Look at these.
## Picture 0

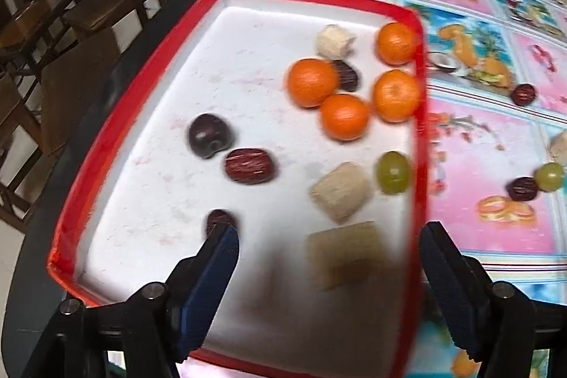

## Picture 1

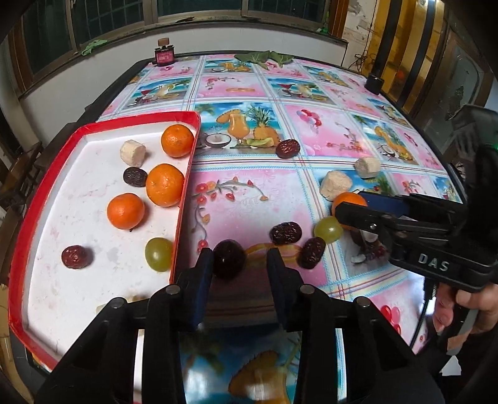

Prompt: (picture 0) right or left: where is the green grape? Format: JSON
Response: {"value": "right"}

